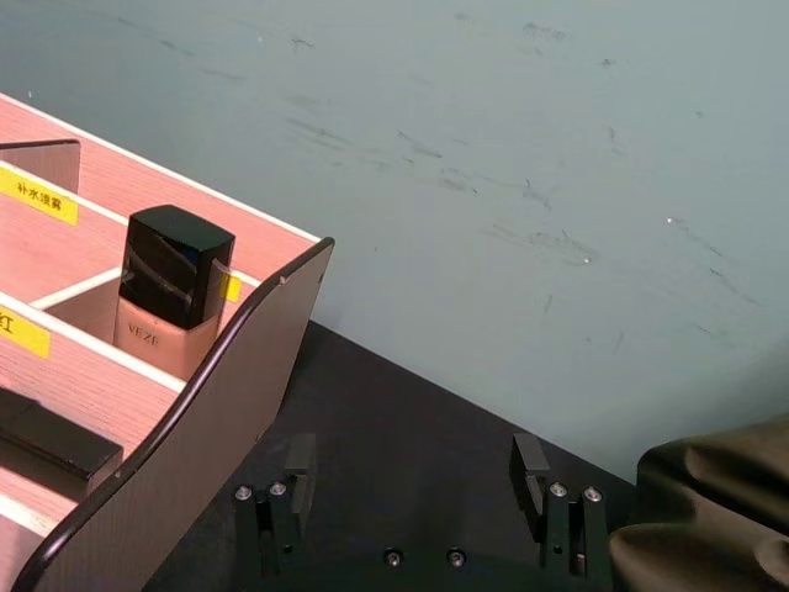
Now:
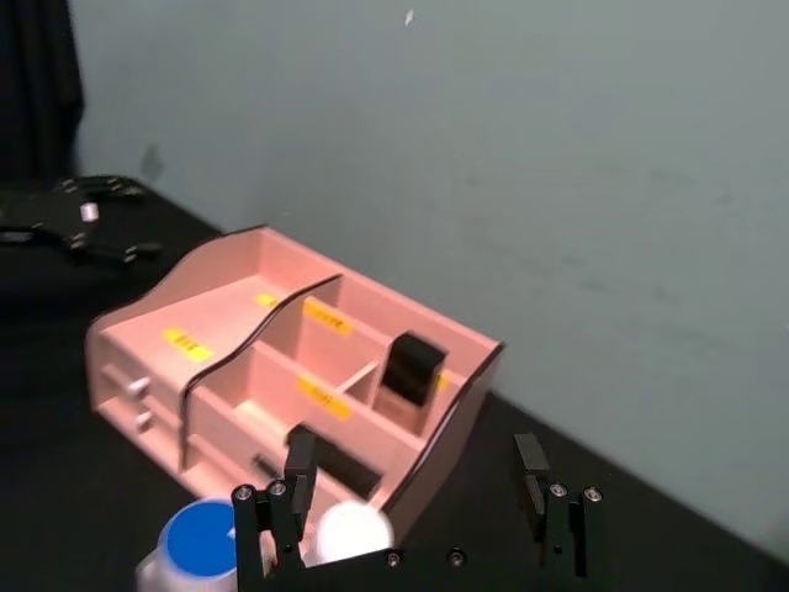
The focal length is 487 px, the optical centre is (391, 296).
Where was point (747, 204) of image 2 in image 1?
[622, 71]
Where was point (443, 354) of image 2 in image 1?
[223, 238]
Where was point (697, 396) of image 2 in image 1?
[558, 314]
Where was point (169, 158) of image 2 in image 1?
out of view
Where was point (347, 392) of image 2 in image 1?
[53, 310]
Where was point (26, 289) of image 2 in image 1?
out of view
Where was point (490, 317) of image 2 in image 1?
[319, 231]
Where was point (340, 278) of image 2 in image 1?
[72, 145]
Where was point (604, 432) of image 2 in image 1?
[456, 366]
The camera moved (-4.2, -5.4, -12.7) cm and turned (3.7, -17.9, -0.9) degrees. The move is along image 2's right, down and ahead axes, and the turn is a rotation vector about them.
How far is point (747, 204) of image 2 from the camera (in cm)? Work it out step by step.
Same point in image 1: (622, 71)
Lens distortion: small
Without the rotation = (622, 71) rotated by (-3.7, 17.9, 0.9) degrees = (842, 66)
Shift in y = 66 - 204 = -138 px
Pixels from centre = 66 - 296 = -230 px
Depth = (focal length × move down - pixels from centre × move ahead) / shift = (487 × (-5.4) - (-230) × (-12.7)) / (-138) = (-2629.8 - 2921) / (-138) = -5550.8 / (-138) = 40.2 cm
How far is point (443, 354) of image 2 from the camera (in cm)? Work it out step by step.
Same point in image 1: (223, 238)
Lens distortion: small
Without the rotation = (223, 238) rotated by (-3.7, 17.9, 0.9) degrees = (382, 271)
Shift in y = 271 - 354 = -83 px
Pixels from centre = 271 - 296 = -25 px
Depth = (focal length × move down - pixels from centre × move ahead) / shift = (487 × (-5.4) - (-25) × (-12.7)) / (-83) = (-2629.8 - 317.5) / (-83) = -2947.3 / (-83) = 35.5 cm
